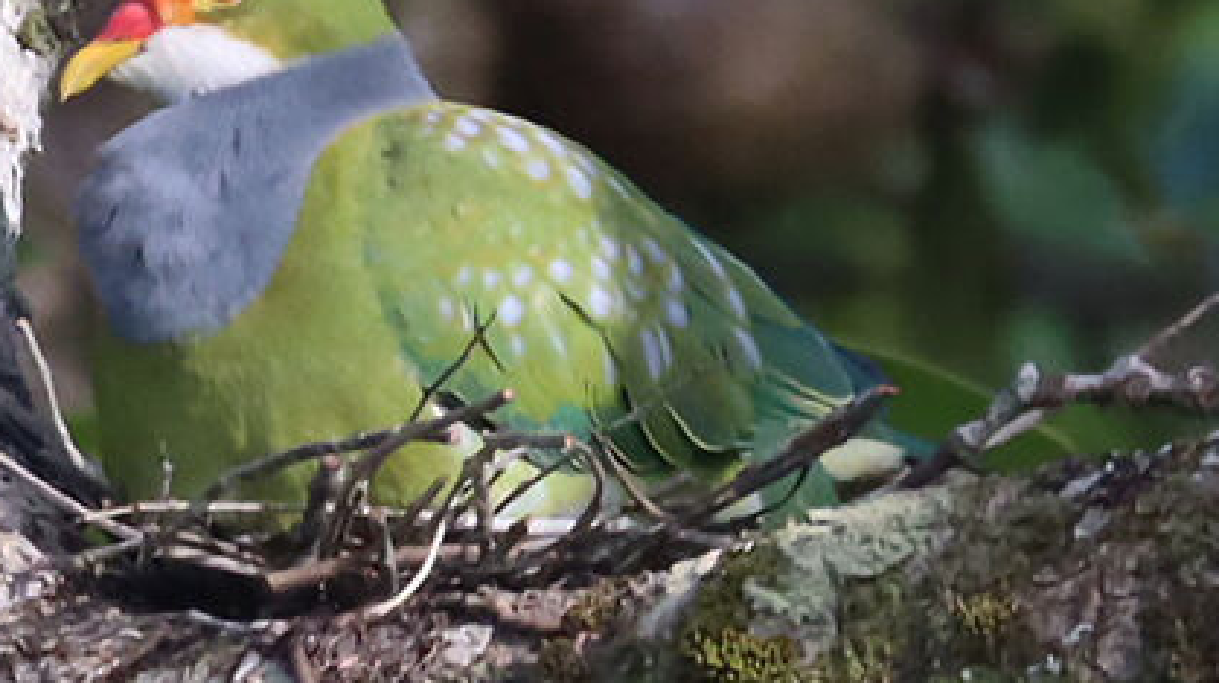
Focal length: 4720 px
Along the camera's viewing axis, the bird is 1.169 metres out.
